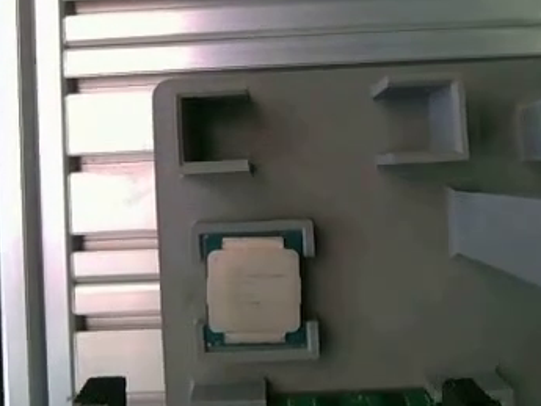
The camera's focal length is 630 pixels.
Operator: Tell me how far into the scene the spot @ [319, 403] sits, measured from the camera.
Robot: I'd say 29.9 cm.
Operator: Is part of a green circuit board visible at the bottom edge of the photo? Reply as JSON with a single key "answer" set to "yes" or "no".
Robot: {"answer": "yes"}
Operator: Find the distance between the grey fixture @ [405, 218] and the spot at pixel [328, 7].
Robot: About 11.2 cm, straight-line.
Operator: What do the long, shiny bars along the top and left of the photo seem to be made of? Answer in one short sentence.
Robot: They seem to be made of bare metal, probably aluminium.
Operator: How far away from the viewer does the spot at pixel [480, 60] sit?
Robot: It's 31.1 cm away.
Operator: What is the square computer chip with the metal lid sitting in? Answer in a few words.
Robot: A grey bracket-like holder
